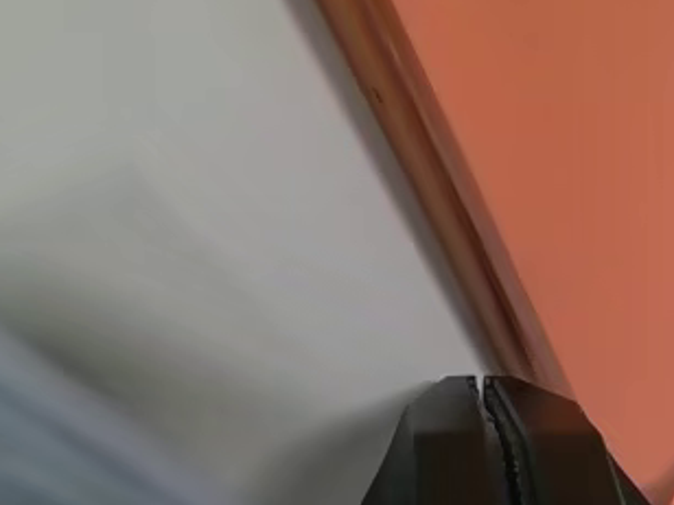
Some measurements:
**Question:** How far does the point at [500, 285] lie from the point of view of this shot?
1) 0.04 metres 2) 0.09 metres
**Answer:** 2) 0.09 metres

**Question:** How far is the point at [12, 497] from me, looking through this camera?
1) 0.04 metres 2) 0.08 metres
**Answer:** 2) 0.08 metres

**Question:** Estimate the true distance between the point at [500, 285] and the point at [532, 62].
1) 0.02 metres 2) 0.05 metres
**Answer:** 1) 0.02 metres

